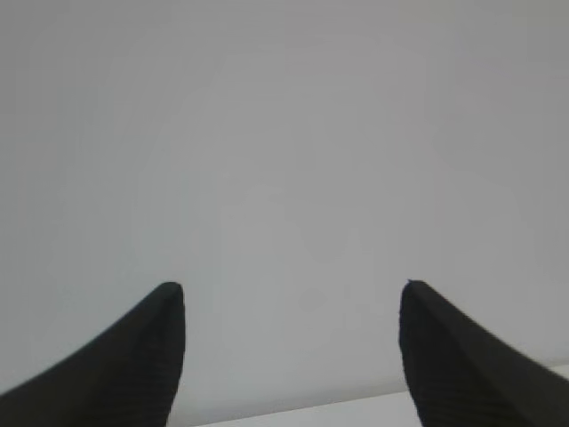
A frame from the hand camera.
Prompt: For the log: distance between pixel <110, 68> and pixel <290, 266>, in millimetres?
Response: 293

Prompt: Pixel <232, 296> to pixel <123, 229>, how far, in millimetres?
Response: 153

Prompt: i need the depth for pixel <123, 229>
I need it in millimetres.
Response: 468

